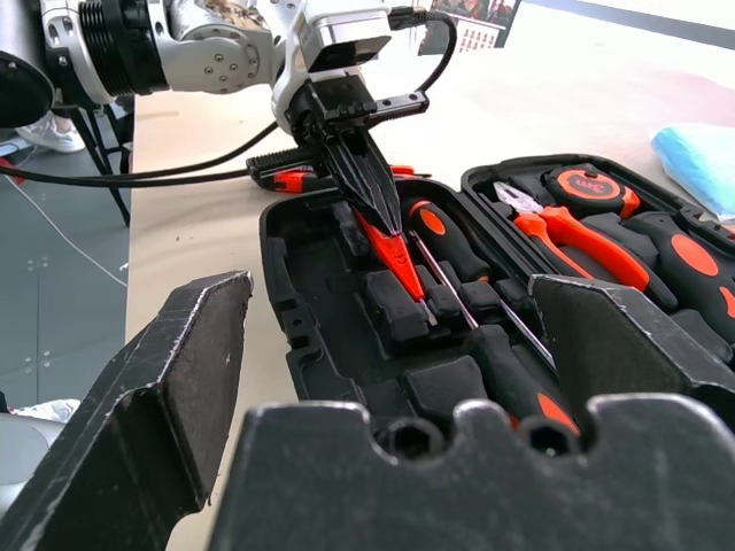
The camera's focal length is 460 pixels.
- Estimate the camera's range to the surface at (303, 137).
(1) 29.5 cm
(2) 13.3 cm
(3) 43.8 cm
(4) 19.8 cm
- (1)
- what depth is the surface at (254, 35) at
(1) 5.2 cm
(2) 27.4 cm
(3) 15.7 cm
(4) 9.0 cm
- (2)
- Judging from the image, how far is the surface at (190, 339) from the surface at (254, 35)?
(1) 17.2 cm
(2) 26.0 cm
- (2)
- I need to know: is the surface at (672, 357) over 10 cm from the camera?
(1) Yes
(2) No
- (2)
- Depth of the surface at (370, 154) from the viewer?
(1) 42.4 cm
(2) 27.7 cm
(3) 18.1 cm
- (2)
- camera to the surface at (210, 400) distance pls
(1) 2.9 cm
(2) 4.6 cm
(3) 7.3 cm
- (3)
